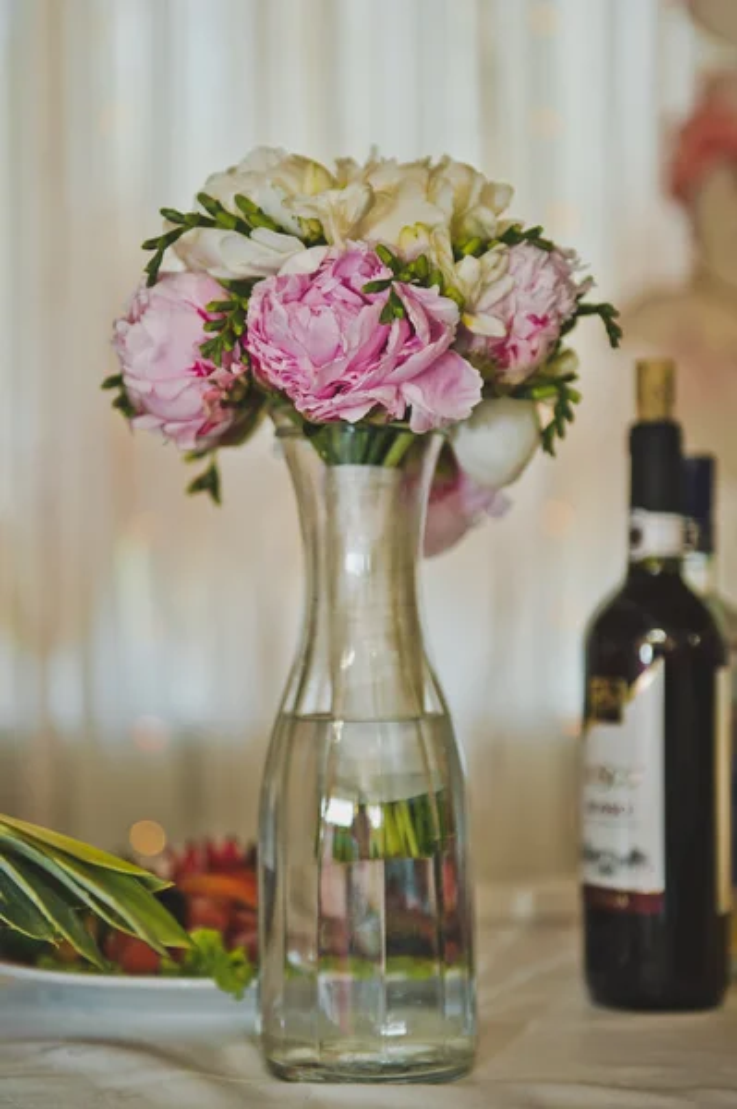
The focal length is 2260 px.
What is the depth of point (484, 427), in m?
0.976
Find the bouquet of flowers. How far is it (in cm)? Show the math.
Position in the image: (359, 322)
Edges: (133, 300), (614, 344)
Size in pixels = √((614 - 133)² + (344 - 300)²) = 483 px
True size ≈ 19.8 cm
Distance = focal length × true size / size in pixels = 2260 × 19.8 / 483 = 92.6 cm
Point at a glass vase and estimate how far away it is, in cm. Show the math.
Position in the image: (364, 790)
Edges: (359, 429), (370, 1078)
Size in pixels = √((370 - 359)² + (1078 - 429)²) = 649 px
True size ≈ 27.1 cm
Distance = focal length × true size / size in pixels = 2260 × 27.1 / 649 = 94.4 cm
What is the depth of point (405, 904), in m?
0.934
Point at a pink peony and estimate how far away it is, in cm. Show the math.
Position in the image: (357, 346)
Edges: (250, 305), (479, 389)
Size in pixels = √((479 - 250)² + (389 - 305)²) = 244 px
True size ≈ 9.7 cm
Distance = focal length × true size / size in pixels = 2260 × 9.7 / 244 = 89.8 cm
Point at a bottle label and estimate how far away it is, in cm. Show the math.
Position in the image: (625, 793)
Edges: (623, 679), (623, 912)
Size in pixels = 912 - 679 = 233 px
True size ≈ 11.0 cm
Distance = focal length × true size / size in pixels = 2260 × 11.0 / 233 = 106.7 cm
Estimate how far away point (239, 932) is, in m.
1.099
